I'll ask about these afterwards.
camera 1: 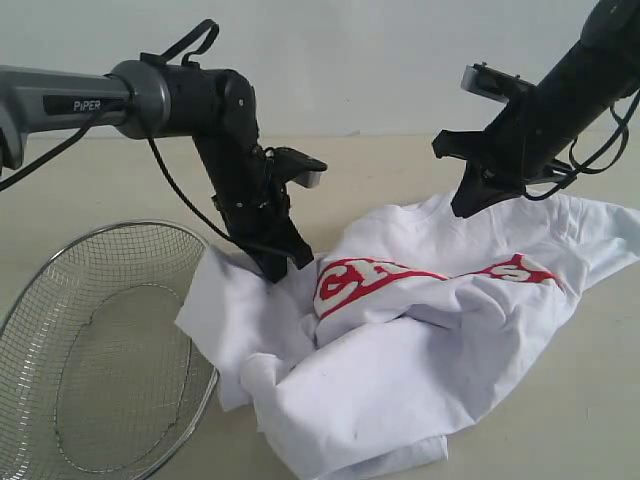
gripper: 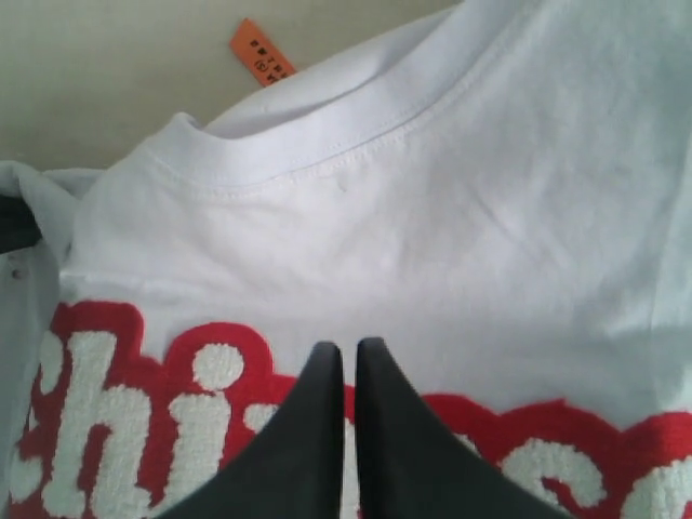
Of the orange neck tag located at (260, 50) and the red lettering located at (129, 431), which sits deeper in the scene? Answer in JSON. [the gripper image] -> {"estimate": "orange neck tag"}
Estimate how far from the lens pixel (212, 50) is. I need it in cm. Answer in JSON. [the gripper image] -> {"estimate_cm": 22.8}
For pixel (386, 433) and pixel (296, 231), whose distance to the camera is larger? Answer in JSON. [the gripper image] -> {"estimate": "pixel (296, 231)"}
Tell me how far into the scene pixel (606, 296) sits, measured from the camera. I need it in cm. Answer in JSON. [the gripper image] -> {"estimate_cm": 16.3}
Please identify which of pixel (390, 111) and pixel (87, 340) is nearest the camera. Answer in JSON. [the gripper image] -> {"estimate": "pixel (390, 111)"}
